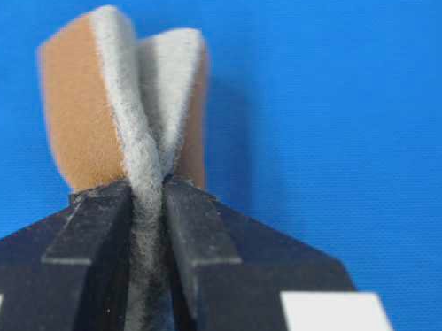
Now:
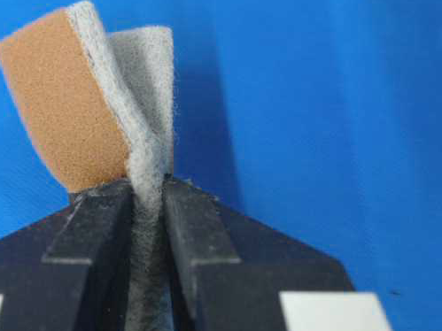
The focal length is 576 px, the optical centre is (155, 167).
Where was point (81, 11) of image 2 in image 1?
moved
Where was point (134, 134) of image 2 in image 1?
moved
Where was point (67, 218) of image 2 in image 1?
on the gripper
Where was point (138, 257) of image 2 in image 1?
moved
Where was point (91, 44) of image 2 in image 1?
moved
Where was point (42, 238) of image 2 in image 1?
on the gripper
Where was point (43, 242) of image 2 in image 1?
on the gripper
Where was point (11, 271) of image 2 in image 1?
on the gripper
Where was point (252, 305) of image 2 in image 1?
on the gripper
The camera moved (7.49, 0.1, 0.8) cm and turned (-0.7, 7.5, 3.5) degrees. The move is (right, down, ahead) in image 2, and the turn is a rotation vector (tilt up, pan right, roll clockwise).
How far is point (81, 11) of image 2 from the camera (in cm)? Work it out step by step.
Match in image 1: it moved, so can't triangulate
Depth ≈ 15.8 cm
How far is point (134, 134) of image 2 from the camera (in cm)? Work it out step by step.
Match in image 1: it moved, so can't triangulate
Depth ≈ 15.3 cm
